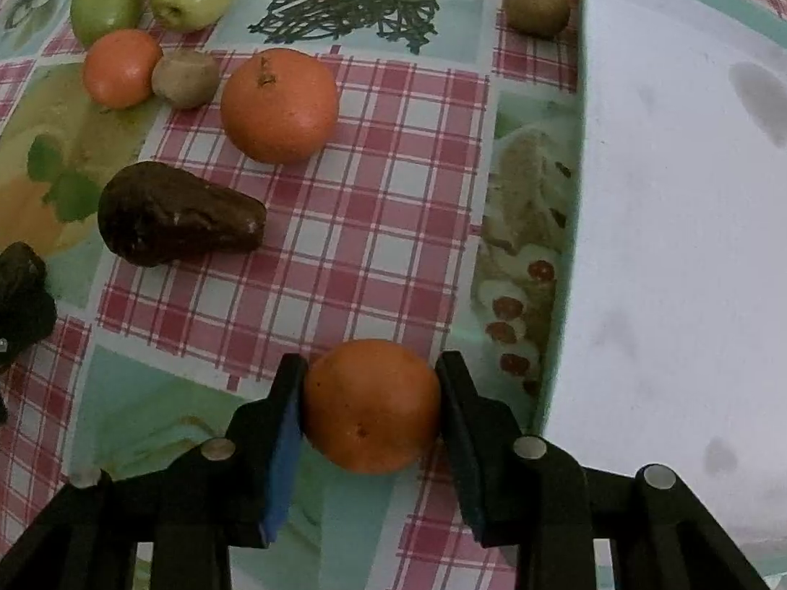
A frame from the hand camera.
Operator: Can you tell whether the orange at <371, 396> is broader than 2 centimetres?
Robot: yep
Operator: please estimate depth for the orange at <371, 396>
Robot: 9.8 centimetres
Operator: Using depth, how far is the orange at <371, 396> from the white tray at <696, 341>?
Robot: 11.2 centimetres
